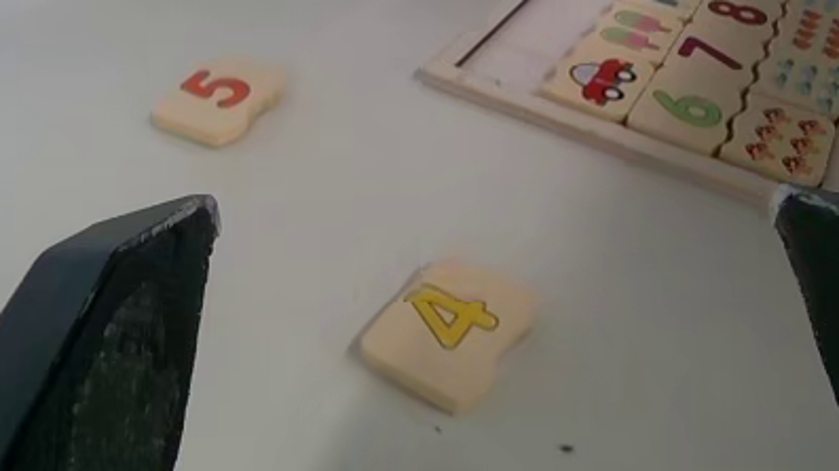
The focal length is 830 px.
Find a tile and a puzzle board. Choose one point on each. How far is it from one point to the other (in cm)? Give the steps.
Tile: pixel (442, 338), depth ≈ 17.8 cm
Puzzle board: pixel (696, 43), depth ≈ 28.4 cm
Difference across the image ≈ 11.6 cm
Depth difference = 28.4 - 17.8 = 10.6 cm
Distance = sqrt(difference across the image^2 + depth difference^2) = sqrt(11.6^2 + 10.6^2) = 15.7 cm
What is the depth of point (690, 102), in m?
0.254
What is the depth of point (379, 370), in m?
0.171
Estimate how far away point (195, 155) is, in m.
0.221
